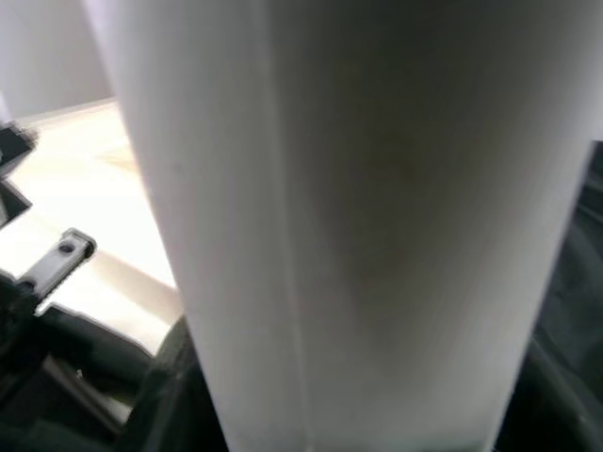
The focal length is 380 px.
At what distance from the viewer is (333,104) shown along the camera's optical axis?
39mm

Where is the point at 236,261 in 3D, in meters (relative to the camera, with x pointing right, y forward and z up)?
(-0.008, 0.048, -0.005)

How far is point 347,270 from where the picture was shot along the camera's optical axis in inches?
1.85

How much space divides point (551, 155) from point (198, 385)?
59 mm

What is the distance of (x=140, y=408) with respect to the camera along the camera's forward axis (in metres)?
0.057

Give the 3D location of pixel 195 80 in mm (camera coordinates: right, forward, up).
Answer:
(-11, 38, 14)

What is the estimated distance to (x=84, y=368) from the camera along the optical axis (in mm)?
166

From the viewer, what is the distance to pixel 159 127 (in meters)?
0.042

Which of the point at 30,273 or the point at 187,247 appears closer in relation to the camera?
the point at 187,247

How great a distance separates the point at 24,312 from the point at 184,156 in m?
0.150

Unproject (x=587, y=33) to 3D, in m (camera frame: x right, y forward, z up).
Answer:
(0.030, 0.040, 0.020)

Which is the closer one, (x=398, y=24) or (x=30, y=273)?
(x=398, y=24)

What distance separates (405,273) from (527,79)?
0.083 ft

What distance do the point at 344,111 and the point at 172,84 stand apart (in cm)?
1.8

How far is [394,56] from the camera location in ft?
0.121

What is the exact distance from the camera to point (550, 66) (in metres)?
0.040

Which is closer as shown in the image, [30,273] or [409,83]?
[409,83]

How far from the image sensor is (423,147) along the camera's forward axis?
1.61 inches

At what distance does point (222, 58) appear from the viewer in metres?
0.036
